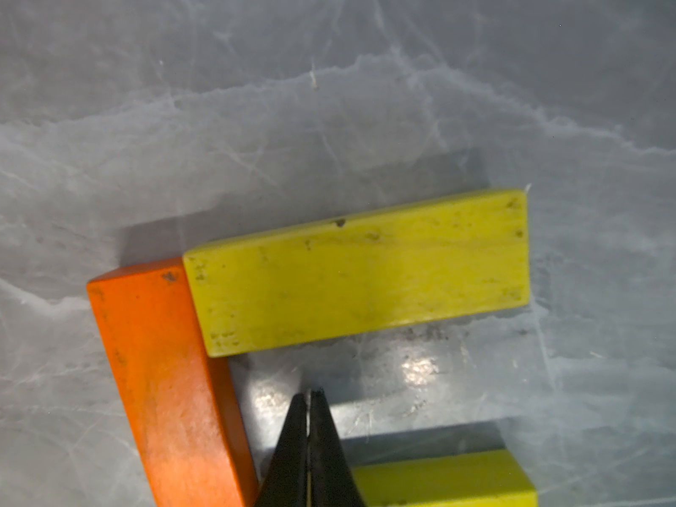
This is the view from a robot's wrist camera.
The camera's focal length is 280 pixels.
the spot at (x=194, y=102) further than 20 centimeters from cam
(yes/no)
No.
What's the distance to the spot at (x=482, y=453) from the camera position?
10.7 centimeters.
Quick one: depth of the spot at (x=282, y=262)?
7.4 centimeters.
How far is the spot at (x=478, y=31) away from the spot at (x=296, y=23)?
5.0 centimeters.
